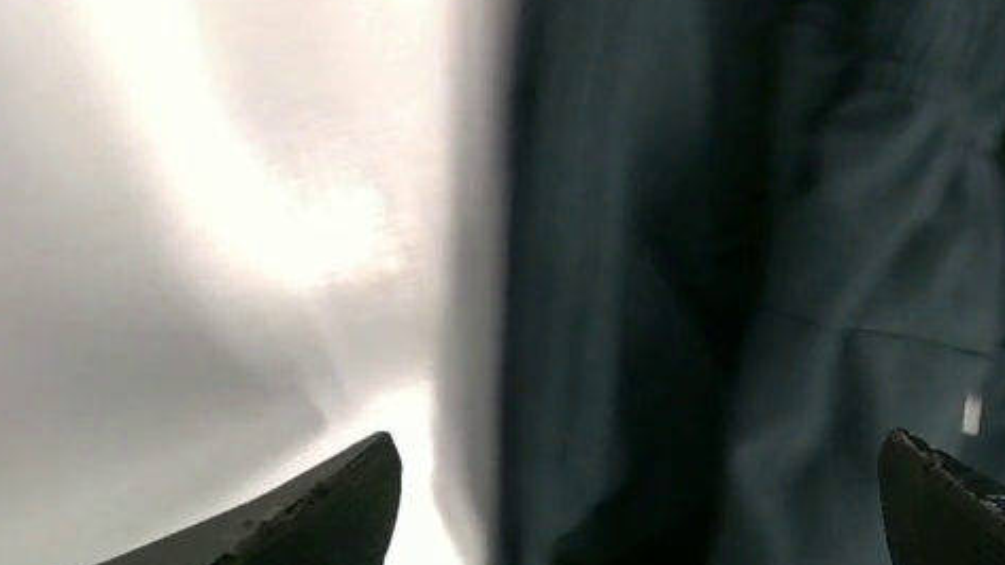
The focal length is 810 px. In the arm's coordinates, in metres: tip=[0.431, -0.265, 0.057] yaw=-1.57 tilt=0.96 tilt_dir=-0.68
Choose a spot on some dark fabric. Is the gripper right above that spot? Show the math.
Dark fabric: at (772, 81)
Spot straight below the gripper: (535, 417)
Gap right in the image: about 0.065 m
Gap up in the image: about 0.070 m
Image right, in the arm's axes = (cos(yaw), sin(yaw)) = (cos(-1.57), sin(-1.57)) = (0.001, -1.000)
Image up, in the arm's axes = (-sin(yaw), cos(yaw)) = (1.000, 0.001)
Move = gap right * image right + gap up * image up = 0.065 * (0.001, -1.000) + 0.070 * (1.000, 0.001) = (0.070, -0.065) m
Target = tip + move = (0.431, -0.265) + (0.070, -0.065) = (0.501, -0.330) m
Distance to move = sqrt(0.070^2 + (-0.065)^2) = 0.096 m
Lined up (within 0.02 m)? 0.096 >= 0.02, so no
